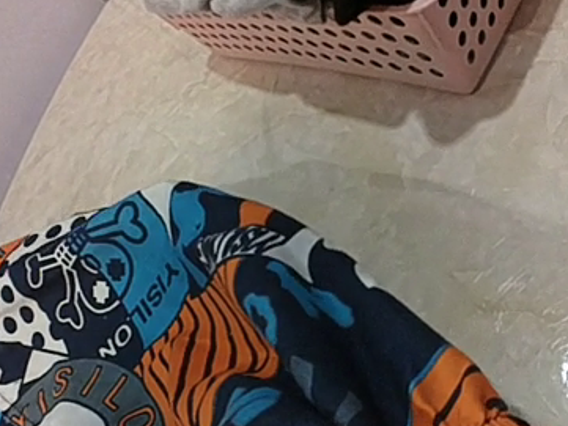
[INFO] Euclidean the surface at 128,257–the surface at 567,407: 0.231 m.
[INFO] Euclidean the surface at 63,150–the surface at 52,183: 0.045 m.
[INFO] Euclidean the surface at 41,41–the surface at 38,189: 0.286 m.
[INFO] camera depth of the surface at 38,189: 0.635 m.
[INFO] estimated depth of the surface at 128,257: 0.284 m.
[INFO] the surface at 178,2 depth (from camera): 0.348 m.
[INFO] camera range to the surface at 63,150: 0.629 m.
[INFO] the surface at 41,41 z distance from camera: 0.768 m.
